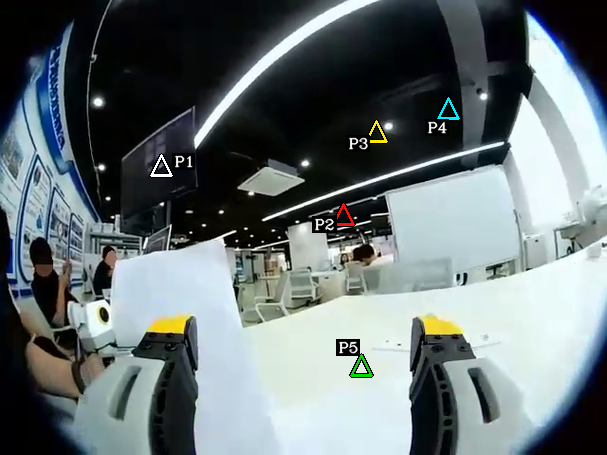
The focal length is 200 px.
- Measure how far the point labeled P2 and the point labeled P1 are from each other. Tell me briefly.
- ~5.16 m
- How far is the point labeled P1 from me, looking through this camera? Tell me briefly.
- Depth: 0.65 m.
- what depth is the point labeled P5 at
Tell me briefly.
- Its depth is about 0.31 m.
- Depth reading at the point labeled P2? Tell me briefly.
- 5.52 m or so.
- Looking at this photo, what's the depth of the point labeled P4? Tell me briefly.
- I'd estimate 2.05 m.
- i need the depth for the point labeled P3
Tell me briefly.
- Estimated at 2.86 m.
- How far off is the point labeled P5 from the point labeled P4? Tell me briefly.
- It's about 3.53 m.
